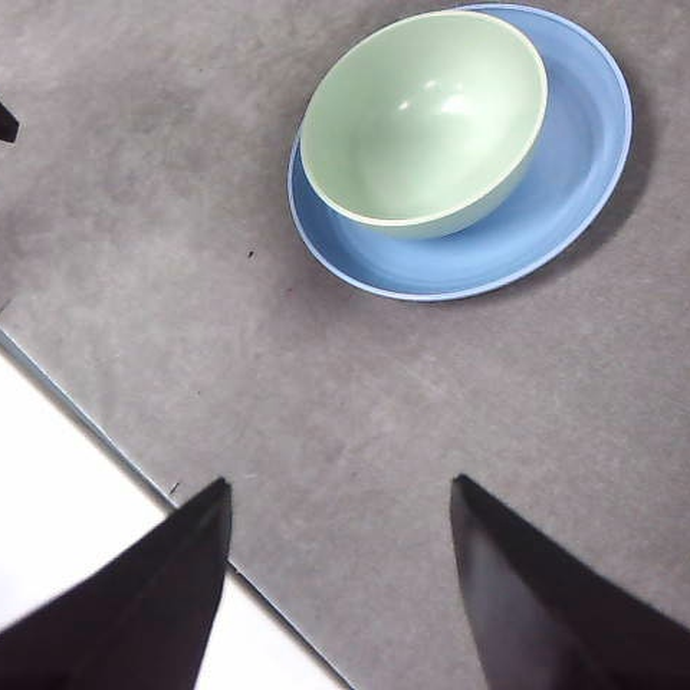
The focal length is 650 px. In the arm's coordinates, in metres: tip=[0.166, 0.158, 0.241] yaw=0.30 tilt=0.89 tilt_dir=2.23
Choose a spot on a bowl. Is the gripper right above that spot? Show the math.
Bowl: pixel (420, 128)
Where the gripper would land: (519, 590)
Gap right in the picture ≈ -0.027 m
Gap up in the picture ≈ 0.268 m
Picture right, in the arm's axes = (cos(yaw), sin(yaw)) = (cos(0.30), sin(0.30)) = (0.955, 0.296)
Picture up, in the arm's axes = (-sin(yaw), cos(yaw)) = (-0.296, 0.955)
Move = gap right * picture right + gap up * picture up = -0.027 * (0.955, 0.296) + 0.268 * (-0.296, 0.955) = (-0.105, 0.248) m
Target = tip + move = (0.166, 0.158) + (-0.105, 0.248) = (0.061, 0.406) m
Distance to move = sqrt((-0.105)^2 + 0.248^2) = 0.269 m
Lined up (within 0.02 m)? 0.269 >= 0.02, so no
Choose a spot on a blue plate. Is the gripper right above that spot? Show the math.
Blue plate: pixel (574, 173)
Where the gripper would land: (519, 590)
Gap right in the picture ≈ 0.056 m
Gap up in the picture ≈ 0.215 m
Picture right, in the arm's axes = (cos(yaw), sin(yaw)) = (cos(0.30), sin(0.30)) = (0.955, 0.296)
Picture up, in the arm's axes = (-sin(yaw), cos(yaw)) = (-0.296, 0.955)
Move = gap right * picture right + gap up * picture up = 0.056 * (0.955, 0.296) + 0.215 * (-0.296, 0.955) = (-0.010, 0.222) m
Target = tip + move = (0.166, 0.158) + (-0.010, 0.222) = (0.156, 0.380) m
Distance to move = sqrt((-0.010)^2 + 0.222^2) = 0.222 m
Lined up (within 0.02 m)? 0.222 >= 0.02, so no
